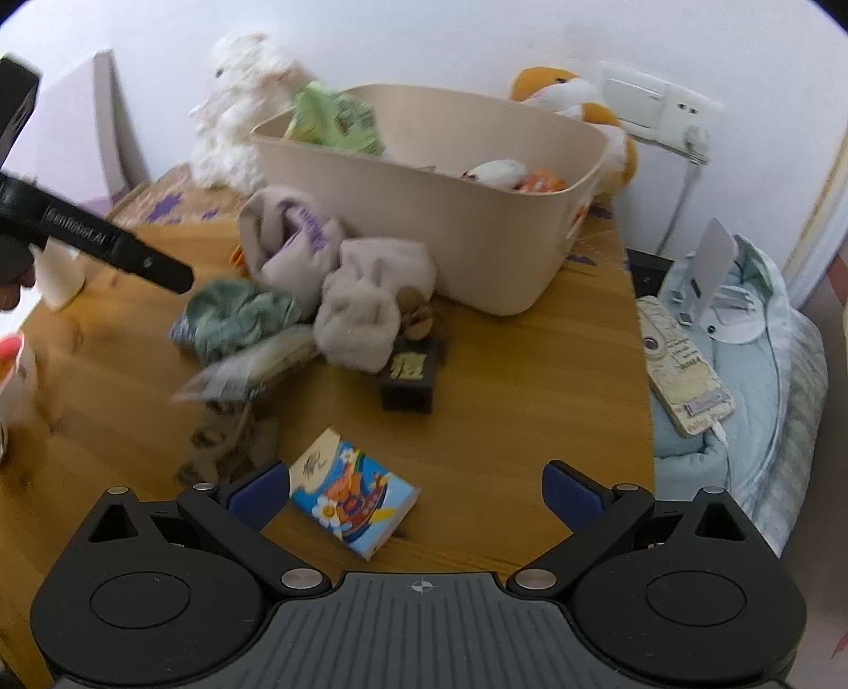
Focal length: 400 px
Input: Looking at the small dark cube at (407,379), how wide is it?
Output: 1.2 inches
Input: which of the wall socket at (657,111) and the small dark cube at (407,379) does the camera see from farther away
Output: The wall socket
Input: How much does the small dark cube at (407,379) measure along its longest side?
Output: 1.7 inches
